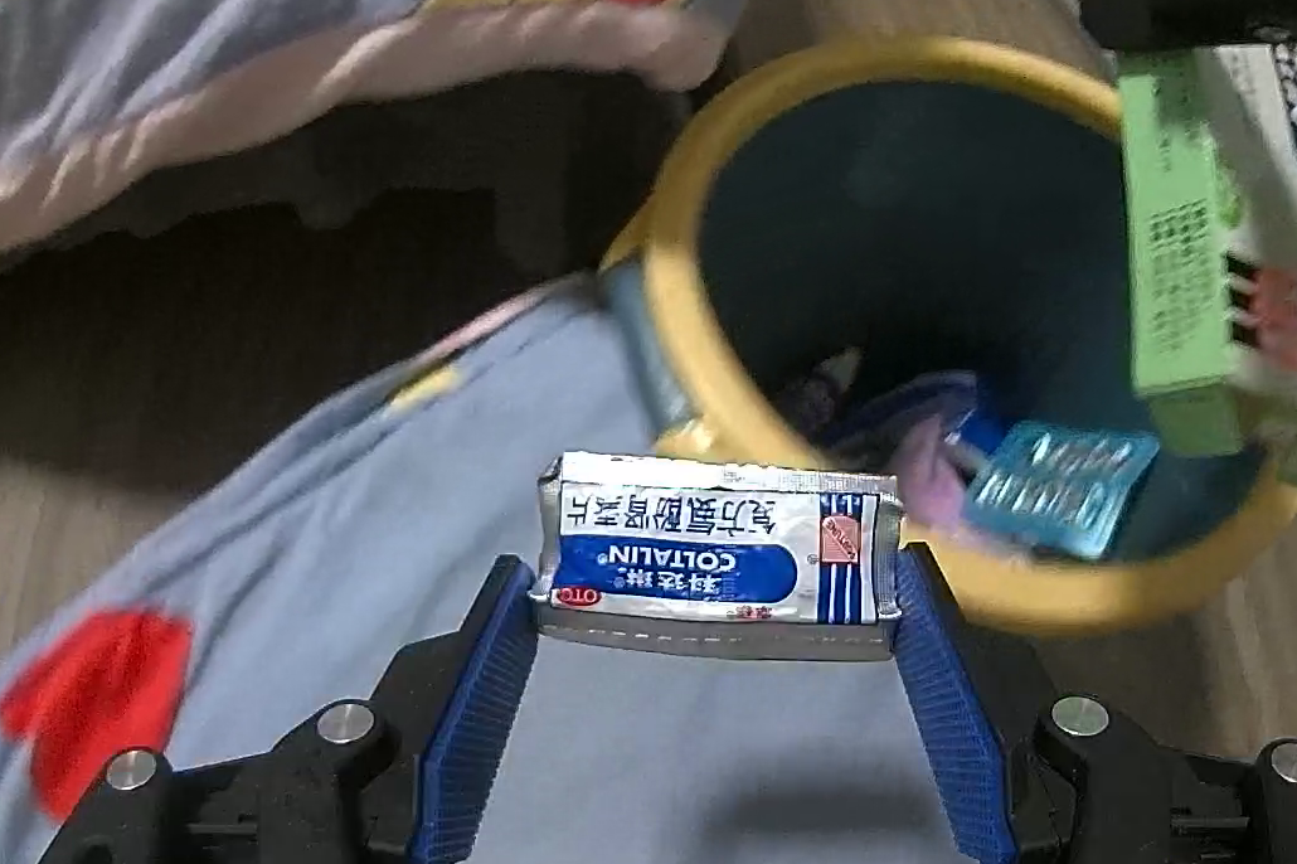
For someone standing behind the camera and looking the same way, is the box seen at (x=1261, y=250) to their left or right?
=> right
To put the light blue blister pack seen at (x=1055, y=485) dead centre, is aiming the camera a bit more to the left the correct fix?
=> no
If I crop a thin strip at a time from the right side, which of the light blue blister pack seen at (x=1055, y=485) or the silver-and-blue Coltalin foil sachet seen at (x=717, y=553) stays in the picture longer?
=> the silver-and-blue Coltalin foil sachet
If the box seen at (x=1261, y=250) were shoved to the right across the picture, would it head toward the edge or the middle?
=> the edge
